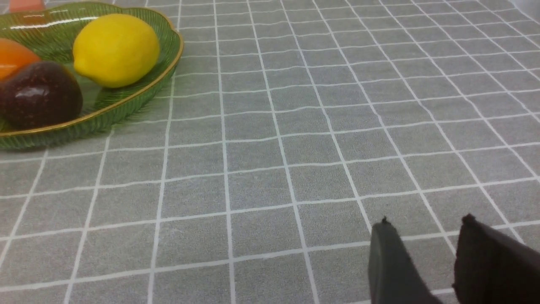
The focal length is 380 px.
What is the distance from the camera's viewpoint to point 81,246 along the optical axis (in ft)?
0.83

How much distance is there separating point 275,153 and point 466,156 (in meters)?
0.16

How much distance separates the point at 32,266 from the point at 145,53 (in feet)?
0.70

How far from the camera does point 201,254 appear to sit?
0.812 feet

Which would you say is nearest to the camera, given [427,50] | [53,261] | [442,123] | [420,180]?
[53,261]

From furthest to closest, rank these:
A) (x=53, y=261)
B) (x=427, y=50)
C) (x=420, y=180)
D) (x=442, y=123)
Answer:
(x=427, y=50)
(x=442, y=123)
(x=420, y=180)
(x=53, y=261)

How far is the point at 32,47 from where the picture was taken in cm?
43.5

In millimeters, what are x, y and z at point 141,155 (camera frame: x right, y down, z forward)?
(-114, -3, 320)

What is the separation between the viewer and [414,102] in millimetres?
372

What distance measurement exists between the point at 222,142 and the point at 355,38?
0.818 feet

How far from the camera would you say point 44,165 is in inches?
12.33

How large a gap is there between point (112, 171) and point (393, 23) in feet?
1.32

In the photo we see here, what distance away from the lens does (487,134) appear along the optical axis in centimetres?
33.3

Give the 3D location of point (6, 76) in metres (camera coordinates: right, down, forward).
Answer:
(-0.226, -0.068, 0.318)

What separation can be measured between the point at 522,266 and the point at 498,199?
0.715 ft

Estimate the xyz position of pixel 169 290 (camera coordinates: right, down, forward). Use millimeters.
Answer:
(-65, 79, 229)

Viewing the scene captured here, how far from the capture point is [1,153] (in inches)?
12.80

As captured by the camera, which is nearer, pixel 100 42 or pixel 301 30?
pixel 100 42

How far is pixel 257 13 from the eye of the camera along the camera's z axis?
0.55 m

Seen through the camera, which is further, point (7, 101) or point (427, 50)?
point (427, 50)

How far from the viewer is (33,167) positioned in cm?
31.1

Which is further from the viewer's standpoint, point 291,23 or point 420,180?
point 291,23

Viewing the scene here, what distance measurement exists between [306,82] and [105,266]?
0.26m
